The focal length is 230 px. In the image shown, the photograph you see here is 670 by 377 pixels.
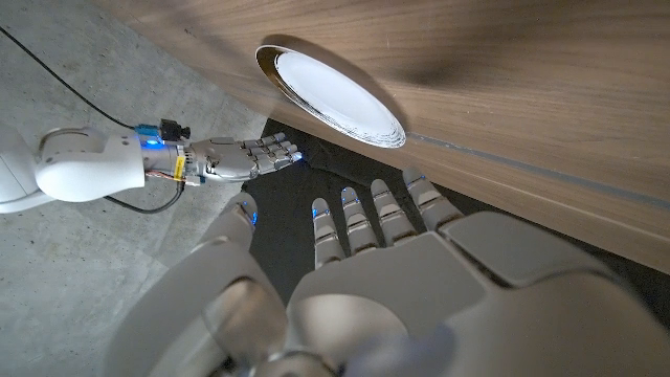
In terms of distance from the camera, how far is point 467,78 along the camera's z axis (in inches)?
7.63

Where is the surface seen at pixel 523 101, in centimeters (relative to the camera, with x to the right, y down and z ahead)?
(15.5, -6.9, 18.6)

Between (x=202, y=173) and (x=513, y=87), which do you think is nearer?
(x=513, y=87)

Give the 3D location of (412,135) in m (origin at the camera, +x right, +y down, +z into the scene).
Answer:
(0.134, -0.088, 0.376)

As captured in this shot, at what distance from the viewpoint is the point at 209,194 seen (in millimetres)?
1150

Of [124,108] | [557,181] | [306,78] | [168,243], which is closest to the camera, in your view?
[557,181]

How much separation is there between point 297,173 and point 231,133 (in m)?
0.428

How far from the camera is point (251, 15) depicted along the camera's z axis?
276 millimetres

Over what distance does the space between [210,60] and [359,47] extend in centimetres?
52.8

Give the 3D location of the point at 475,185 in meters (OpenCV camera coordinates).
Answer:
(0.284, -0.016, 0.454)

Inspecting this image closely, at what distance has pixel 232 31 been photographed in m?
0.353

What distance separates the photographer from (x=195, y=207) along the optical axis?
1.130 m

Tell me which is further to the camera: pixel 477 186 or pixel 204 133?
pixel 204 133

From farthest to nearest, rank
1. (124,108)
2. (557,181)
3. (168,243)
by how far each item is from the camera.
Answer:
(168,243) > (124,108) > (557,181)

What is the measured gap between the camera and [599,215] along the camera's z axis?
30.8 centimetres

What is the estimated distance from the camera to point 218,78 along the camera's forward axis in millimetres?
765

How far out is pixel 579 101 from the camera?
161 millimetres

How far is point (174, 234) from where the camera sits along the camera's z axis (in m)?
1.109

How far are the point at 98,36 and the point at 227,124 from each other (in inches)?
17.71

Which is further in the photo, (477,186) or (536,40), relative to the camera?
(477,186)

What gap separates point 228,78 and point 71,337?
49.26 inches

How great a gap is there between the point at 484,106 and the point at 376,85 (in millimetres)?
118

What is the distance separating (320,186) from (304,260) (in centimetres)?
23.4
